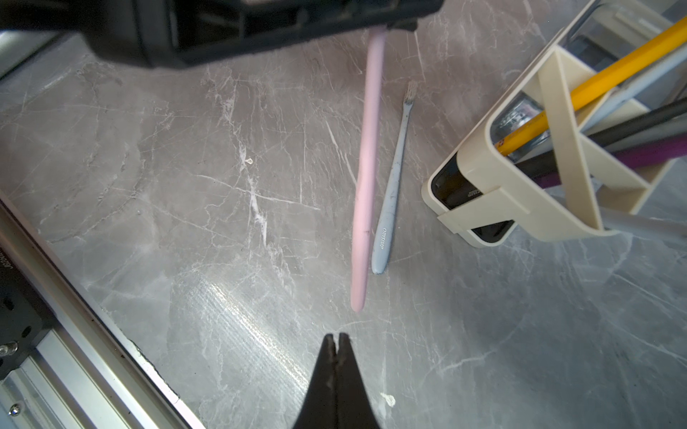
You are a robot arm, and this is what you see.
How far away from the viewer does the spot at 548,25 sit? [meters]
0.265 meters.
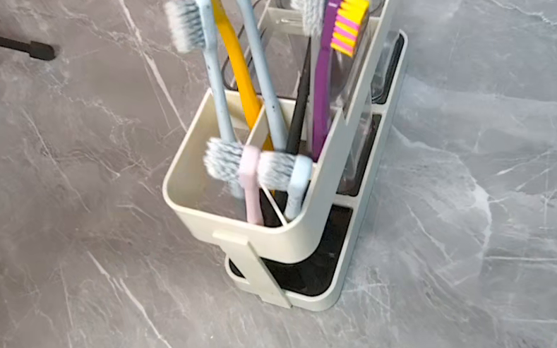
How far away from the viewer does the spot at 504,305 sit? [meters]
0.282 meters.
